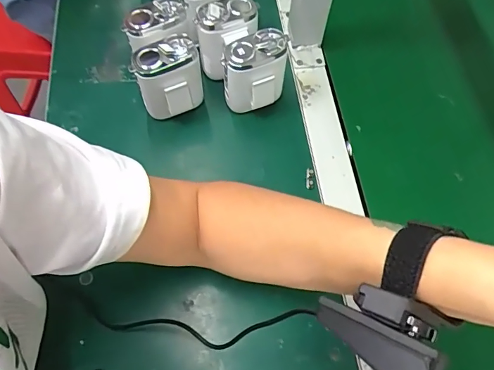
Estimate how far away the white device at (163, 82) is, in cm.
44.1
